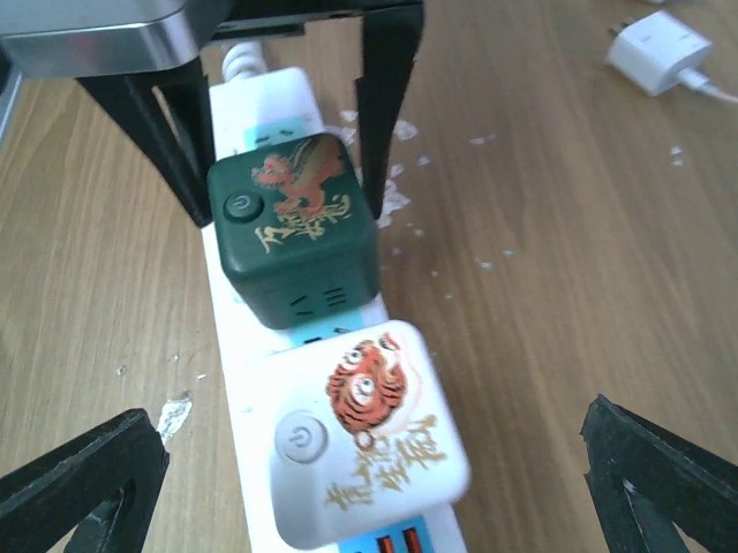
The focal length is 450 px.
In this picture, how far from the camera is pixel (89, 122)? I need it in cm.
31 cm
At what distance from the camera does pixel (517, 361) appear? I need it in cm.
23 cm
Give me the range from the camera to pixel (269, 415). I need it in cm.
13 cm
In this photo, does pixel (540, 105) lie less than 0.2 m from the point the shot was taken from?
no
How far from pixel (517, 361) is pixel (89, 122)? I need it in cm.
32 cm
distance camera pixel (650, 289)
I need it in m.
0.24 m
